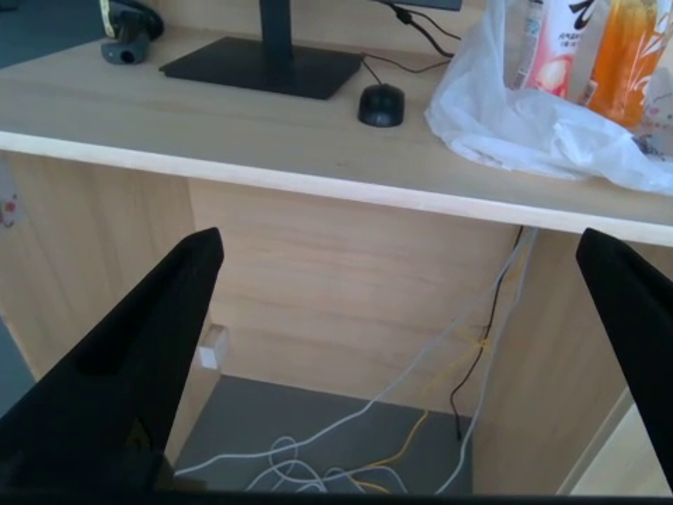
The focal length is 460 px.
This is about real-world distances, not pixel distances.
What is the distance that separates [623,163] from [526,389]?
59.1 cm

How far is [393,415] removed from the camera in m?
1.290

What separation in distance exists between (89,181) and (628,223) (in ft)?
2.390

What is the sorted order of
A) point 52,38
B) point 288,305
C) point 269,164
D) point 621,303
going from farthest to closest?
point 52,38 → point 288,305 → point 269,164 → point 621,303

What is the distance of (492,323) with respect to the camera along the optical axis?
1.060m

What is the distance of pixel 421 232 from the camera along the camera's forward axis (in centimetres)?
98.5

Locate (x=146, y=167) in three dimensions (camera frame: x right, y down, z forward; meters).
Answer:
(-0.171, -0.076, 0.438)

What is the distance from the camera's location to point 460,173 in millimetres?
429

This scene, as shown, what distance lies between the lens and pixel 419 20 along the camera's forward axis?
75.6cm

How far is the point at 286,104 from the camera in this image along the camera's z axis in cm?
55.6

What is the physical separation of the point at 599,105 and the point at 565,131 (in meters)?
0.185

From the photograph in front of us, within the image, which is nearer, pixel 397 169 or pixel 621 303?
pixel 621 303

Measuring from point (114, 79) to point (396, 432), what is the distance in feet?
3.486

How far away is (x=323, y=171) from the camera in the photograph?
0.418 m

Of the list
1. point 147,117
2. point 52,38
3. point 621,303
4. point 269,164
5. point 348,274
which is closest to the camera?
point 621,303

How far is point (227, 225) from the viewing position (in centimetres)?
107.1

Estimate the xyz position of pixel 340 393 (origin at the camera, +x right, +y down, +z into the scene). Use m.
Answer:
(0.015, 0.419, 1.363)

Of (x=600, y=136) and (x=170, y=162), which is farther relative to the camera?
(x=170, y=162)

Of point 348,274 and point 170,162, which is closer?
point 170,162

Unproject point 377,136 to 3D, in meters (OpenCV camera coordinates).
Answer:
(0.045, -0.121, 0.490)

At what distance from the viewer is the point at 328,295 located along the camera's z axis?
1146mm

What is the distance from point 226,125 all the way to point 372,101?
160 mm

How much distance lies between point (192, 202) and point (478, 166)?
0.753 meters
